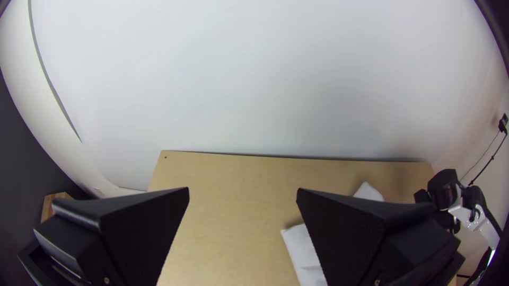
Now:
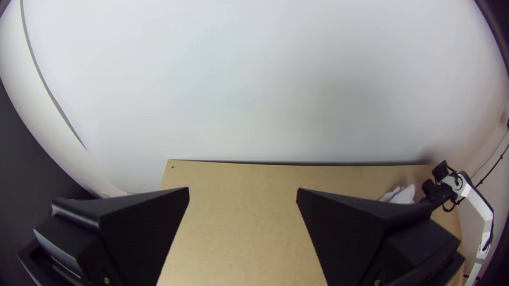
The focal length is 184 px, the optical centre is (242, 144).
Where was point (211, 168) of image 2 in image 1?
[203, 159]
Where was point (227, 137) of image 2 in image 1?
[220, 128]
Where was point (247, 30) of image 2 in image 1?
[243, 28]
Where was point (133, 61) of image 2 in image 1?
[135, 52]
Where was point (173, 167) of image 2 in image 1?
[166, 157]
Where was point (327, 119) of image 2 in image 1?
[315, 114]
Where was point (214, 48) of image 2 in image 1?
[212, 43]
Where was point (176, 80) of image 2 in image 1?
[175, 71]
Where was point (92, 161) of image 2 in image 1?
[86, 153]
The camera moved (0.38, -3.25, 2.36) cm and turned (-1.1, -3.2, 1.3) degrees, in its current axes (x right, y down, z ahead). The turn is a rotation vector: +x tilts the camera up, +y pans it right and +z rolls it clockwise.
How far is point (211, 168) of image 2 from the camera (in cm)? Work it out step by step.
Same point in image 1: (203, 159)
Lens distortion: small
Corrected for the turn = (203, 159) rotated by (1.1, 3.2, -1.3) degrees = (214, 156)
Parallax in y = 156 - 168 = -12 px
Pixels from centre = 156 - 144 = 12 px
Depth = (focal length · move down - pixels from centre · move ahead) / parallax = (184 · (-3.25) - 12 · 2.36) / (-12) = (-598 - 28.32) / (-12) = -626.32 / (-12) = 52.2 cm
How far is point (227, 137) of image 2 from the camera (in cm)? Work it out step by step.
Same point in image 1: (220, 128)
Lens distortion: small
Corrected for the turn = (220, 128) rotated by (1.1, 3.2, -1.3) degrees = (230, 125)
Parallax in y = 125 - 137 = -12 px
Pixels from centre = 125 - 144 = -19 px
Depth = (focal length · move down - pixels from centre · move ahead) / parallax = (184 · (-3.25) - (-19) · 2.36) / (-12) = (-598 - (-44.84)) / (-12) = -553.16 / (-12) = 46.1 cm
